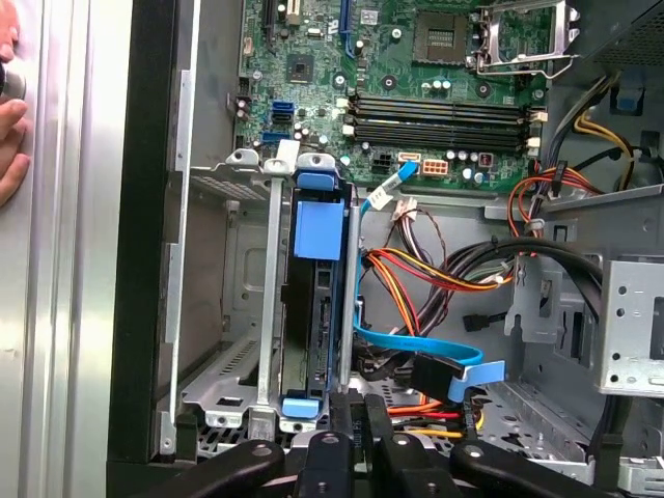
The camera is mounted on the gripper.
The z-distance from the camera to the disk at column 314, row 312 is 19.5 cm.
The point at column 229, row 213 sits 34.2 cm from the camera.
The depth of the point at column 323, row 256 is 18.9 cm.
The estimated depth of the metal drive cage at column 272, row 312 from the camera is 19.3 cm.
